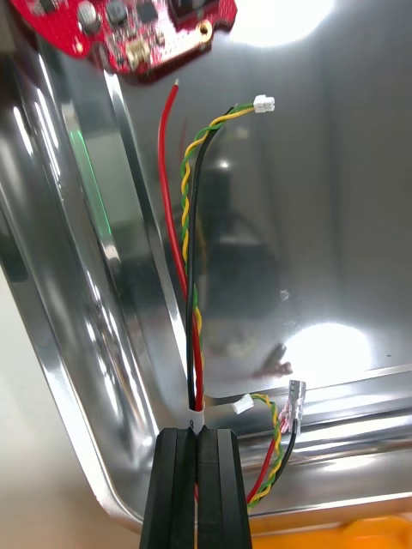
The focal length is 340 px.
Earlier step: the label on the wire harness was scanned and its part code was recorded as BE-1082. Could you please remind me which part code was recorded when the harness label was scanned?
Part code BE-1082.

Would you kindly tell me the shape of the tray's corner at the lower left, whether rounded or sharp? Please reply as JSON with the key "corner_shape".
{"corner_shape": "rounded"}

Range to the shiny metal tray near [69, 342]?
14.3 centimetres

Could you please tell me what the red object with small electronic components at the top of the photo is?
It is a circuit board.

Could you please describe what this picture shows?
A black gripper holds a bundle of red, black, yellow and green wires over a shiny metal tray, with part of a red circuit board at the top and another set of wires lower down.

